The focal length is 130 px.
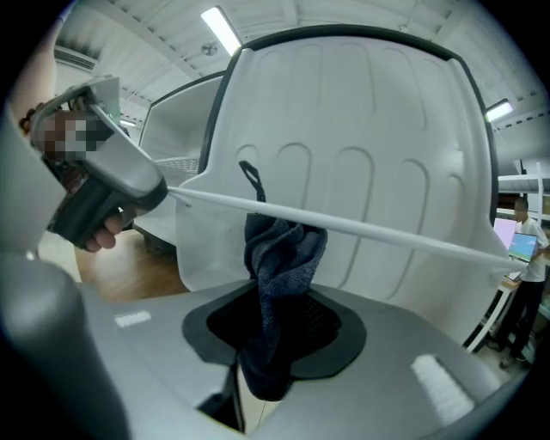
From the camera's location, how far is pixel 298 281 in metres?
0.075

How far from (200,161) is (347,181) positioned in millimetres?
189

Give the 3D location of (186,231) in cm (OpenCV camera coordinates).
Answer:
(-10.8, 1.7, 13.7)

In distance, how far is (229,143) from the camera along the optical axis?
144 mm

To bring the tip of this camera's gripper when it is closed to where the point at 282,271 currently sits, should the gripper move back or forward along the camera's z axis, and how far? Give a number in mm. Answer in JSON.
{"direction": "back", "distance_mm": 21}

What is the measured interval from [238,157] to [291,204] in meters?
0.085

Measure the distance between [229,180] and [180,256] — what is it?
112mm

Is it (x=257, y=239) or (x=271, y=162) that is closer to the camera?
(x=257, y=239)

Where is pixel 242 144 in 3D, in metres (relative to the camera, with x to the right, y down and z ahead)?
(-0.040, -0.085, 0.137)

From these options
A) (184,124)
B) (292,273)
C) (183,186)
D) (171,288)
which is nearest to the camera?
(292,273)

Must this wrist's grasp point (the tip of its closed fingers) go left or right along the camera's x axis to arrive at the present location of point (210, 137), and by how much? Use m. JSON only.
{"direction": "left", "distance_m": 0.085}

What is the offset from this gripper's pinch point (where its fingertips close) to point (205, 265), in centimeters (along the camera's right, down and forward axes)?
(-9.1, 1.4, 5.4)

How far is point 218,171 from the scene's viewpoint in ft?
0.502

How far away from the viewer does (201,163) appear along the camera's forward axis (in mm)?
163

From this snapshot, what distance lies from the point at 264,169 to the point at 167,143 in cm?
52.9

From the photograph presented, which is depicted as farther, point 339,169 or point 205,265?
point 205,265

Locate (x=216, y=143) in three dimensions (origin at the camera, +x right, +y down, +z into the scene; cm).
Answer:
(-7.8, -9.5, 14.3)

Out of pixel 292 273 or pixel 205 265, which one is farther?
pixel 205 265

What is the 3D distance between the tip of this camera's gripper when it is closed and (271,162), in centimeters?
11.0

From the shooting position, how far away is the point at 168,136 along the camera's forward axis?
0.362 meters

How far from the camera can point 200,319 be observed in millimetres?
45

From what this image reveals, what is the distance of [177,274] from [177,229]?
0.187 meters

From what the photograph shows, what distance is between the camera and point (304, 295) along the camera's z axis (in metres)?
0.075

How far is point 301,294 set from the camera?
7.5 cm

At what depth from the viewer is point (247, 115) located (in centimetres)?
13.0

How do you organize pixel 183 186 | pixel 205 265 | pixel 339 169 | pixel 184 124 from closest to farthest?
pixel 339 169, pixel 183 186, pixel 205 265, pixel 184 124

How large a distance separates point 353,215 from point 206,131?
0.714ft
